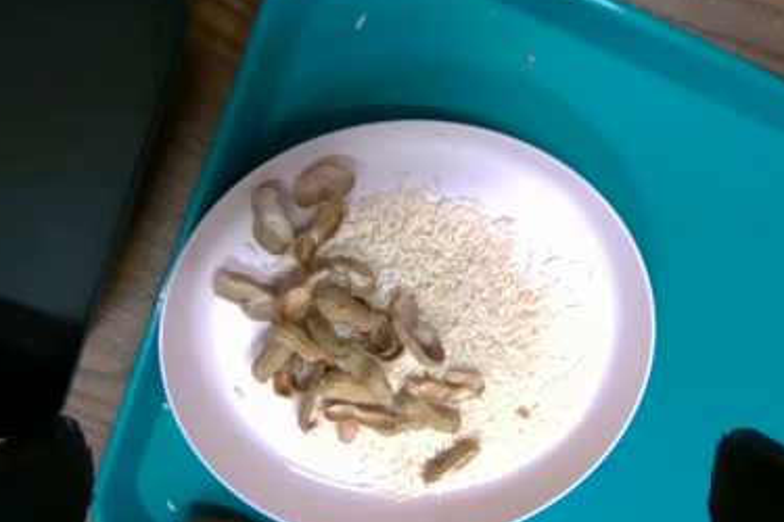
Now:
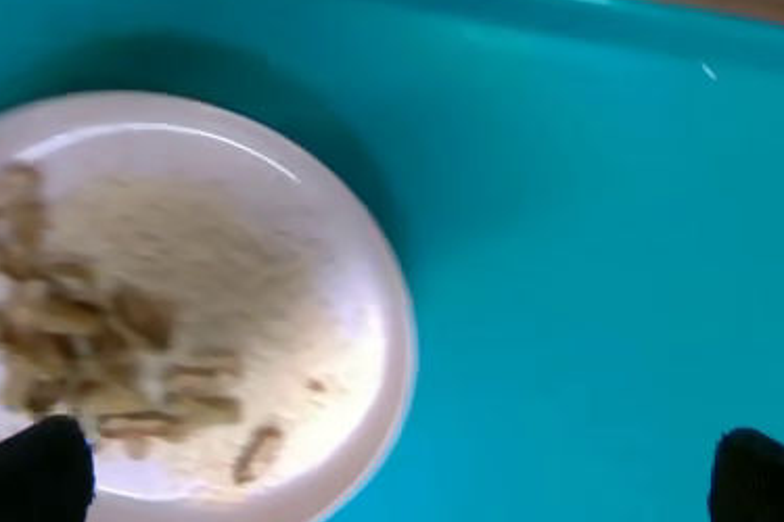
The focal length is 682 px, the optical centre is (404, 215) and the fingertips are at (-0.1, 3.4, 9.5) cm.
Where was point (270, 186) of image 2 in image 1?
[550, 231]
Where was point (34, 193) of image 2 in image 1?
[347, 191]
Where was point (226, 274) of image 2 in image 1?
[490, 301]
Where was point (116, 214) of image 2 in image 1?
[414, 226]
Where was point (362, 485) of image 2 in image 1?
[541, 509]
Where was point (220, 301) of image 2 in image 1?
[479, 324]
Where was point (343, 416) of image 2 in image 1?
[534, 443]
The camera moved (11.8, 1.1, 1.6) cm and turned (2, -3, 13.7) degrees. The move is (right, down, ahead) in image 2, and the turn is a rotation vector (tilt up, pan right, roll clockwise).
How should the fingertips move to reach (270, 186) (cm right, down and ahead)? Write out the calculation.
In image 1: (550, 231)
Lens distortion: small
Without the rotation = (550, 231) rotated by (-2, 3, -13.7) degrees = (590, 215)
Shift in x = 590 - 270 = 320 px
Pixels from centre = 590 - 404 = 186 px
Depth = (focal length * move right - pixels from centre * move ahead) / shift = (682 * 11.8 - 186 * 1.6) / 320 = (8047.6 - 297.6) / 320 = 7750 / 320 = 24.2 cm
Right of the camera = (x - centre x) * depth / focal length = (270 - 404) * 24.2 / 682 = -4.8 cm
Down from the camera = (y - centre y) * depth / focal length = (186 - 215) * 24.2 / 682 = -1.0 cm
From the fingertips = (right, down, depth) - fingertips = (-4.8, -1.0, 24.2) - (-0.1, 3.4, 9.5) = (-4.7, -4.4, 14.7) cm
Between the fingers? no
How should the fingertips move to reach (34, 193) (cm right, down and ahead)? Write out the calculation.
In image 1: (347, 191)
Lens distortion: small
Without the rotation = (347, 191) rotated by (-2, 3, -13.7) degrees = (381, 225)
Shift in x = 381 - 34 = 347 px
Pixels from centre = 381 - 404 = -23 px
Depth = (focal length * move right - pixels from centre * move ahead) / shift = (682 * 11.8 - (-23) * 1.6) / 347 = (8047.6 - (-36.8)) / 347 = 8084.4 / 347 = 23.3 cm
Right of the camera = (x - centre x) * depth / focal length = (34 - 404) * 23.3 / 682 = -12.6 cm
Down from the camera = (y - centre y) * depth / focal length = (193 - 215) * 23.3 / 682 = -0.8 cm
From the fingertips = (right, down, depth) - fingertips = (-12.6, -0.8, 23.3) - (-0.1, 3.4, 9.5) = (-12.5, -4.2, 13.8) cm
Between the fingers? no
